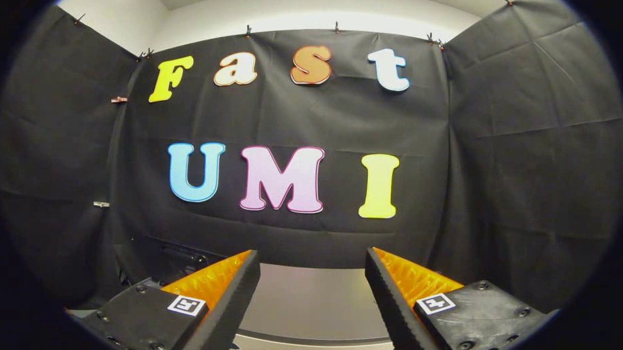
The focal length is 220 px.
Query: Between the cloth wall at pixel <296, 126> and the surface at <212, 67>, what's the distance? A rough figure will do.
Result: Best guess: 0.64m.
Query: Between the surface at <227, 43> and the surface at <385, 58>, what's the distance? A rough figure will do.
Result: Best guess: 0.90m.
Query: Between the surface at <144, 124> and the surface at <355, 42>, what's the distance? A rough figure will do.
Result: Best guess: 1.26m.
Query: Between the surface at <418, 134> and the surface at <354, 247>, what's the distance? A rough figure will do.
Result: Best guess: 0.63m.
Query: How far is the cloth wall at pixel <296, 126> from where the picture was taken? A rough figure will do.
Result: 0.93m or so.
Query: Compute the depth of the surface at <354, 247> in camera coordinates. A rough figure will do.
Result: Looks like 0.87m.
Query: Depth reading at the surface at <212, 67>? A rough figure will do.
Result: Estimated at 0.98m.
